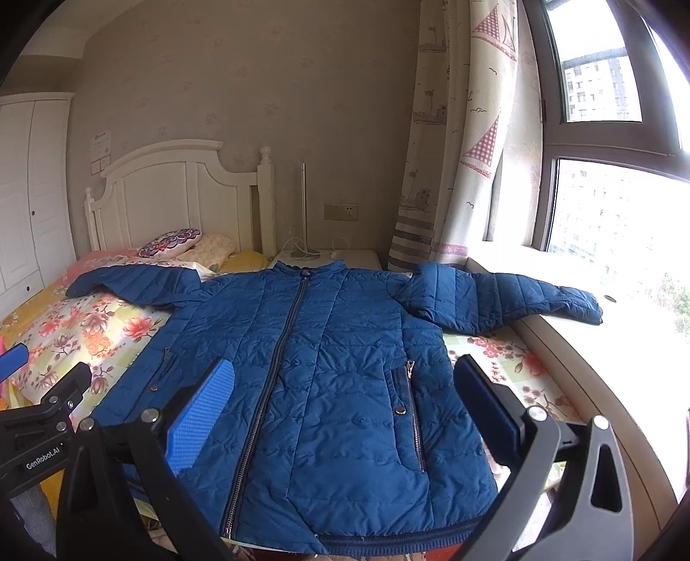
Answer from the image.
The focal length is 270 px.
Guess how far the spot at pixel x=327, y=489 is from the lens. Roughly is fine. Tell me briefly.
About 20 cm from the camera.
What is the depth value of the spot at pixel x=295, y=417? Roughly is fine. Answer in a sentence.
It's roughly 28 cm from the lens.
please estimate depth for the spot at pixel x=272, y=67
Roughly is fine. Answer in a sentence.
I'd estimate 100 cm.
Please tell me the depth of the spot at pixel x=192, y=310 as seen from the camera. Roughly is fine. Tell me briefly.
Roughly 49 cm from the viewpoint.
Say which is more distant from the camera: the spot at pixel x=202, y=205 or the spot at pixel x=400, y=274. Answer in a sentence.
I think the spot at pixel x=202, y=205.
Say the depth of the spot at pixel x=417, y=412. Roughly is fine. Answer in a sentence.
The spot at pixel x=417, y=412 sits about 30 cm away.
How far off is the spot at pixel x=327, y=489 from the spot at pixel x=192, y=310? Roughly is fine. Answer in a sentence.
My estimate is 44 cm.
